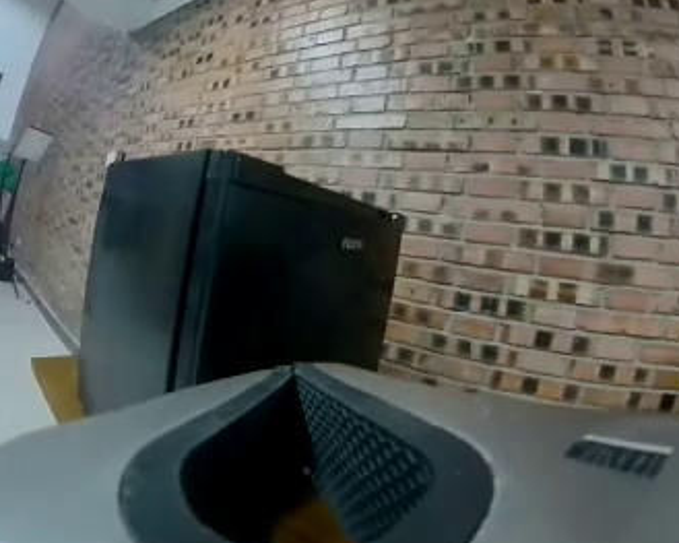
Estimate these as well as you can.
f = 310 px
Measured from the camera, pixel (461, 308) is 83.0 cm away.
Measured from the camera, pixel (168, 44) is 135.2 cm away.
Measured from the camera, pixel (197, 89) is 123.2 cm away.
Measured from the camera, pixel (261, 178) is 27.1 cm away.
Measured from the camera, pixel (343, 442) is 9.0 cm away.
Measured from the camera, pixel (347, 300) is 44.6 cm away.
